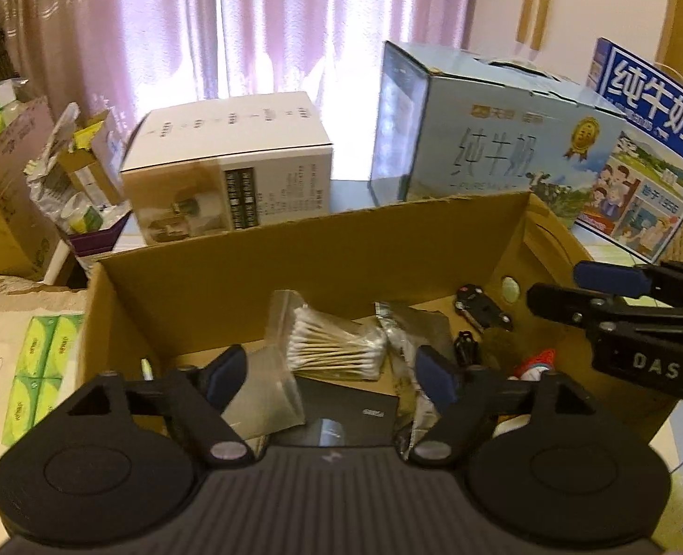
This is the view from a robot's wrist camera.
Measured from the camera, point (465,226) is 25.8 centimeters away.
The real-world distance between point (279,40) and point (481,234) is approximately 106.2 centimeters.
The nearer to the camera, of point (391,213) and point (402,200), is point (391,213).
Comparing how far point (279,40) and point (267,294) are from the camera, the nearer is point (267,294).
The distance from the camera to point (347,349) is 25.6 centimeters.
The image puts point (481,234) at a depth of 27.4 centimeters.
